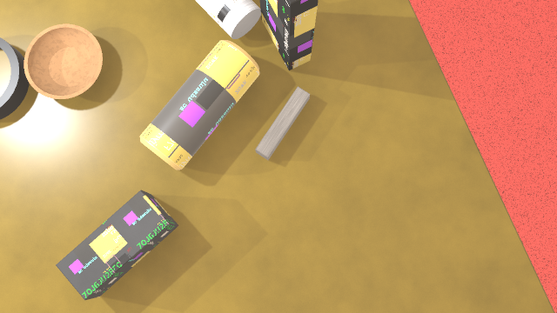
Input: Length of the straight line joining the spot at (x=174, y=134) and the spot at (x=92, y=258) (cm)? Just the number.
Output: 14
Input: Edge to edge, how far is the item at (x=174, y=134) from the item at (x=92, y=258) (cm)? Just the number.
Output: 4
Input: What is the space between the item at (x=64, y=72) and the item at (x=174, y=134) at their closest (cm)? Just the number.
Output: 8
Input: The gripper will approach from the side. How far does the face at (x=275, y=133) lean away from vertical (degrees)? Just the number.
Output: 89
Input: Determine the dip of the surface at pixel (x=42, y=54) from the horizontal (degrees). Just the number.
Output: 45
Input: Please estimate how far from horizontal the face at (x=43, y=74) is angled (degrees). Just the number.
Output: 42
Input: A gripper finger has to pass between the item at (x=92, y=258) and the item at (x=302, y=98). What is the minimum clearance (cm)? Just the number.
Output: 11
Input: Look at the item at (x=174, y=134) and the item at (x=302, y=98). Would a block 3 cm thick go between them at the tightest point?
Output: yep
